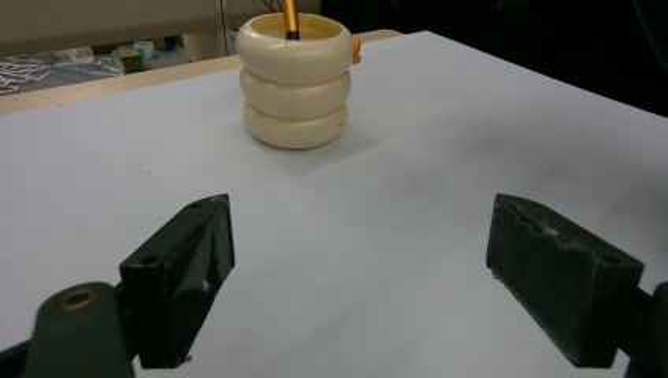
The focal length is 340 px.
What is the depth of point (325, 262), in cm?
23.1
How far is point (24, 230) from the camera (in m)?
0.228
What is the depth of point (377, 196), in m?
0.286
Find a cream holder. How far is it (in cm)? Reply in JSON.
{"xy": [295, 84], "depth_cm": 27.8}
